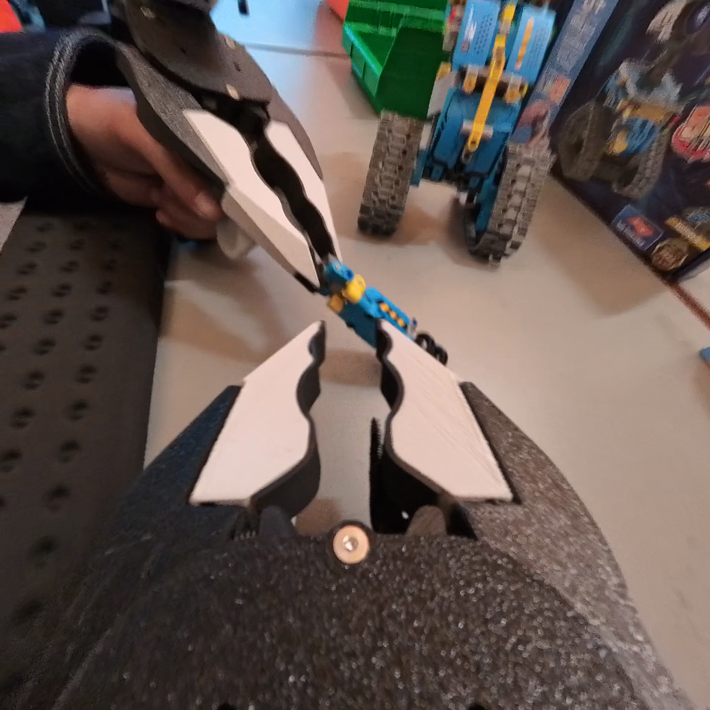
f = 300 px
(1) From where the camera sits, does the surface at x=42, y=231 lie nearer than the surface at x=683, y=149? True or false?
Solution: true
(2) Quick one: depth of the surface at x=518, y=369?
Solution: approximately 23.9 centimetres
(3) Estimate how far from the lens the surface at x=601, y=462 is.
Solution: approximately 20.7 centimetres
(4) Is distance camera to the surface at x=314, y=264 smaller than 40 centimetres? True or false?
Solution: true
